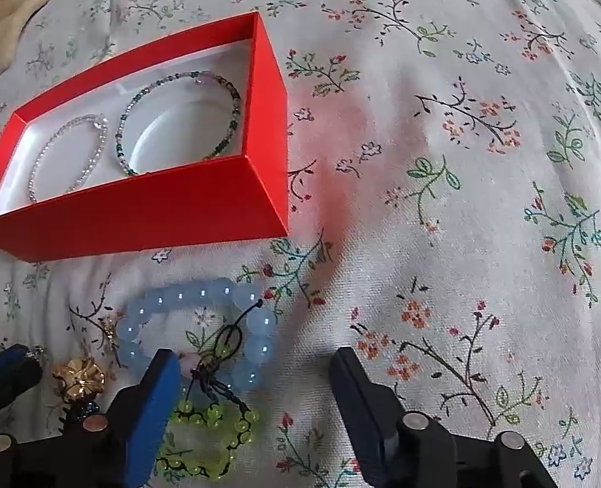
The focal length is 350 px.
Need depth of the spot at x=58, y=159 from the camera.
15.7 cm
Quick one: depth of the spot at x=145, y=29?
24.1 cm
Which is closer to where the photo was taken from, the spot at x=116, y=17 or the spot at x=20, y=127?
the spot at x=20, y=127
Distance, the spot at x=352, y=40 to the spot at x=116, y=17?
24.0 cm
